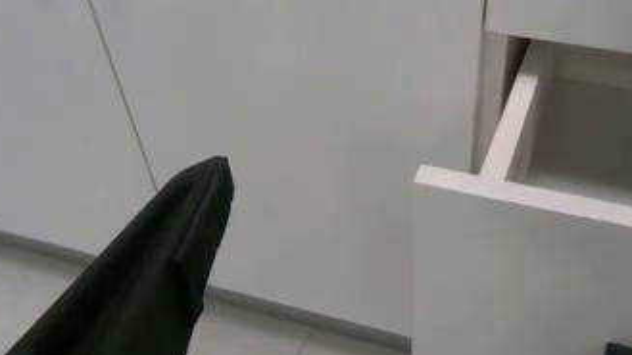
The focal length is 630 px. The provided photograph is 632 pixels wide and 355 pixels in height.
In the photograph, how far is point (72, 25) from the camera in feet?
2.228

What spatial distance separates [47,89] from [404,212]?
41.4 centimetres

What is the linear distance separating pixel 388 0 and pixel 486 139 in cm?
15.0

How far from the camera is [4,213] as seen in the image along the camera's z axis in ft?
3.097

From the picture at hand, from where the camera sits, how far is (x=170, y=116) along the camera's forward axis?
69.8 cm

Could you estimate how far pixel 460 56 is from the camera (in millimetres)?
518

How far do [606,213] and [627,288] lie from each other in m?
0.054

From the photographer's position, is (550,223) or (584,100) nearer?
(550,223)

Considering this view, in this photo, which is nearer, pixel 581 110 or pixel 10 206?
pixel 581 110

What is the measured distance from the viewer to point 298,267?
764 millimetres

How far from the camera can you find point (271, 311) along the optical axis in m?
0.919

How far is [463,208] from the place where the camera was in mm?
361

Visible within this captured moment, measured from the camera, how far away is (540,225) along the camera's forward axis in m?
0.344

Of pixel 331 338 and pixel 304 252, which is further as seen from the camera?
pixel 331 338

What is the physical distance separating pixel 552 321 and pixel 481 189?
0.109 meters

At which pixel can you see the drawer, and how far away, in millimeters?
[586,304], 364 millimeters

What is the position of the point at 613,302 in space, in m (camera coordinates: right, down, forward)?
(0.181, 0.076, 0.354)

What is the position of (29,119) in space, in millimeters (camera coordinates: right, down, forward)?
(-322, -64, 797)
